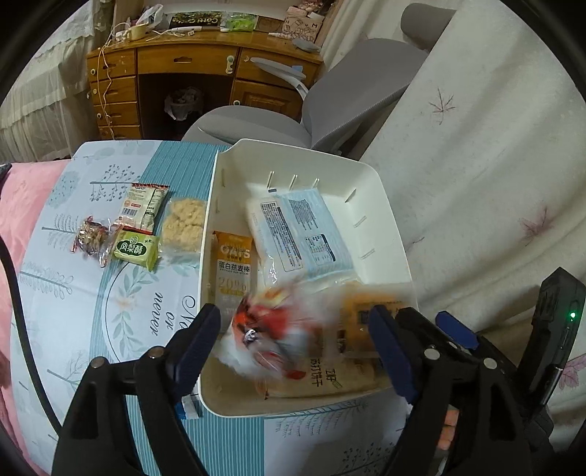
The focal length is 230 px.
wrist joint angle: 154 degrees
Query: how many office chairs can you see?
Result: just one
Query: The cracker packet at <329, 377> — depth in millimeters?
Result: 197 mm
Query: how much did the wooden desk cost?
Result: i can't tell the price of the desk from a photo.
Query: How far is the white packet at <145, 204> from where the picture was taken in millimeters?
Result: 265 mm
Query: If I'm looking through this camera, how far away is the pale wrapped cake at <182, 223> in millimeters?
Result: 256 mm
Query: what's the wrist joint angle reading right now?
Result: 154 degrees
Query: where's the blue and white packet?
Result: it's inside the white bin.
